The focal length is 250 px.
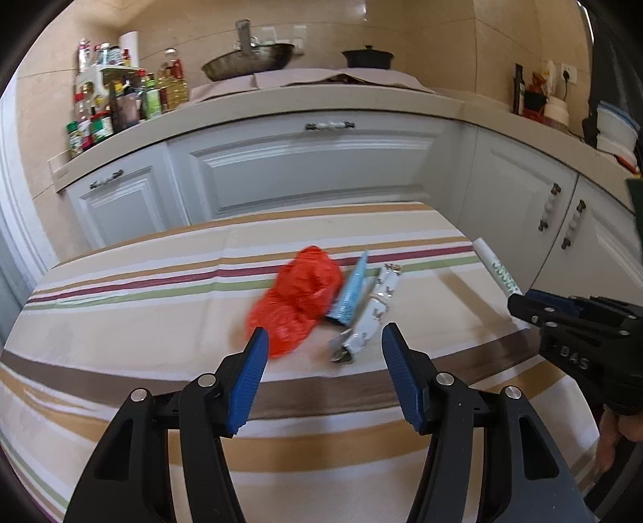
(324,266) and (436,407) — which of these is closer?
(436,407)

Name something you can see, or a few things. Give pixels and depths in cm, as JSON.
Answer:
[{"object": "striped table", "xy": [120, 314], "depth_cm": 18.8}]

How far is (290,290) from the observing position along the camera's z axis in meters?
0.16

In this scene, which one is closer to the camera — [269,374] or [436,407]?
[436,407]

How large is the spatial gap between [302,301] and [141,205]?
603 mm

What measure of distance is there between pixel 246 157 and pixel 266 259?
0.39m

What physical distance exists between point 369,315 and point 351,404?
6.5cm

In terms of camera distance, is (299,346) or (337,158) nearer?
(299,346)

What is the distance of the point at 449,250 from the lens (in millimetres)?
252

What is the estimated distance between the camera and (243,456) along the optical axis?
10.8cm

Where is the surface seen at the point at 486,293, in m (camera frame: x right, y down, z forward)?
(0.154, 0.022, 0.198)

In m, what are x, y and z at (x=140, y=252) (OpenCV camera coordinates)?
(-0.258, -0.024, 0.273)

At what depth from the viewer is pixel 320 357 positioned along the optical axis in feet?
0.53

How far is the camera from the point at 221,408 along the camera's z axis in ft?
0.22

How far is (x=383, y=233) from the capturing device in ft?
0.92

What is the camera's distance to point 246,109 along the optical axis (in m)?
0.43

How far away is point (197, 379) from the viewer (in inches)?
2.90

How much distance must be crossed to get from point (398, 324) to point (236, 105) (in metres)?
0.53
